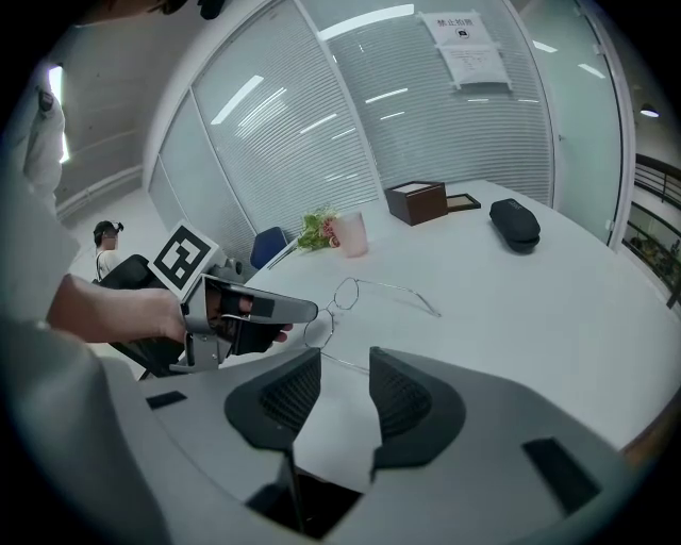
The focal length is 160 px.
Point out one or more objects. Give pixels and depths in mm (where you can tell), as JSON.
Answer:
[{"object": "brown box", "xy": [416, 200], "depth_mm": 397}, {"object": "glasses", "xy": [346, 296]}]

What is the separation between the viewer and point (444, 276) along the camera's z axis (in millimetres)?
233

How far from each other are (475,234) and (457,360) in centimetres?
28.4

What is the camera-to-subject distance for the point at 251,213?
1205 millimetres

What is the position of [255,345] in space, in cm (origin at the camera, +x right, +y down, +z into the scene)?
(-11.7, 10.0, 18.6)

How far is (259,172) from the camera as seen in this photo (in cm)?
97.5

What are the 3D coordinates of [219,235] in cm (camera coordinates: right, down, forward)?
(-138.5, -37.9, 151.2)

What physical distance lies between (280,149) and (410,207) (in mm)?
941

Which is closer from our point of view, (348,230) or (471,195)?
(348,230)

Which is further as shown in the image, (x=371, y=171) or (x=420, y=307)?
(x=371, y=171)

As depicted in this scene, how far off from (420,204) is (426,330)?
1.174 feet

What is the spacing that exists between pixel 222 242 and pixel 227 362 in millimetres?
1808

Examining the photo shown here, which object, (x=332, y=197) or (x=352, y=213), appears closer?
(x=352, y=213)

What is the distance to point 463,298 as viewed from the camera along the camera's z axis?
0.609 ft

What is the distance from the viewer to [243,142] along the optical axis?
2.798 feet

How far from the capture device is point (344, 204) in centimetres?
96.2

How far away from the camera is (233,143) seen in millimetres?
867

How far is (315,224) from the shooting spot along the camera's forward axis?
0.52 metres
